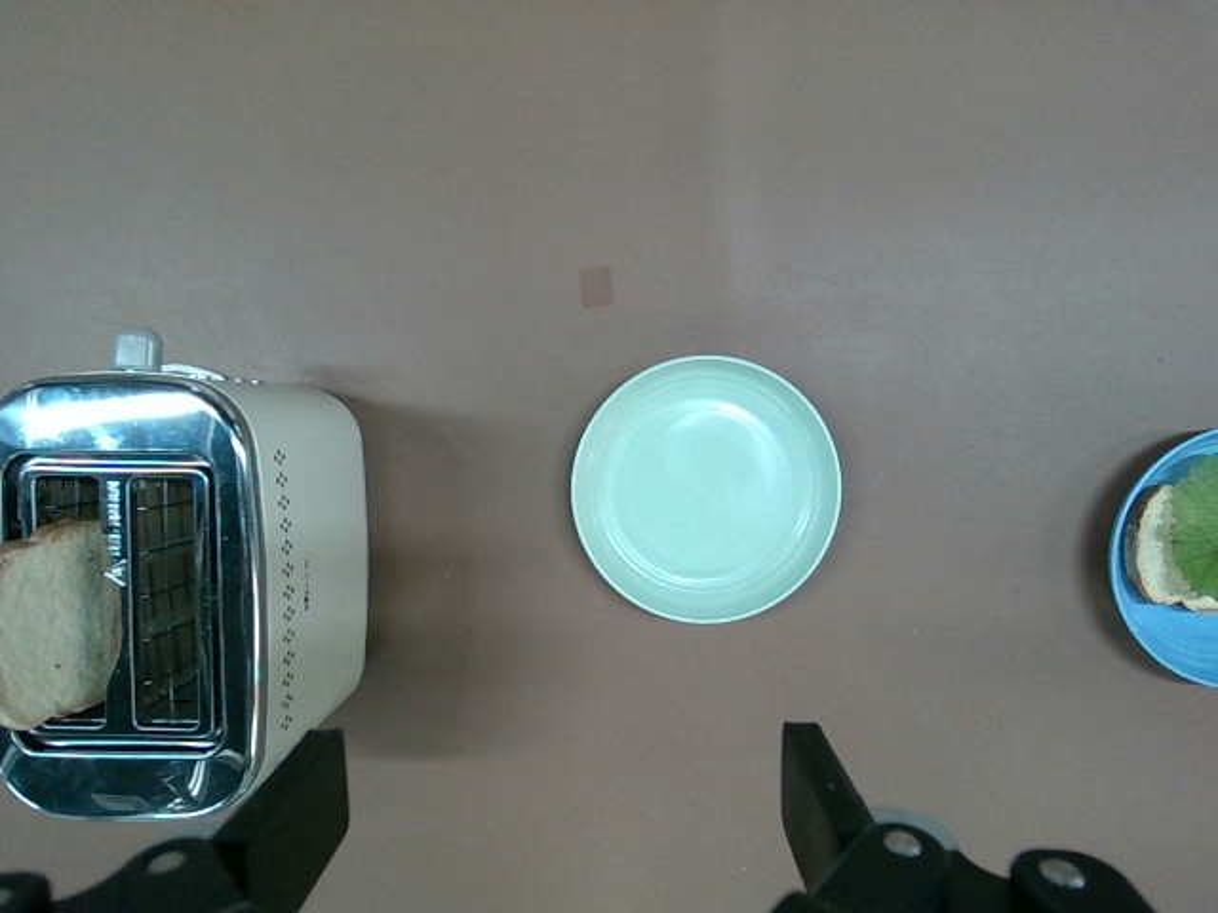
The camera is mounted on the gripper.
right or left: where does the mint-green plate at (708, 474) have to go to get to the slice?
Left
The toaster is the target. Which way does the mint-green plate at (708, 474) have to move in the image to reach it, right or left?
Left
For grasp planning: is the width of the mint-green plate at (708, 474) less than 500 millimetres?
Yes
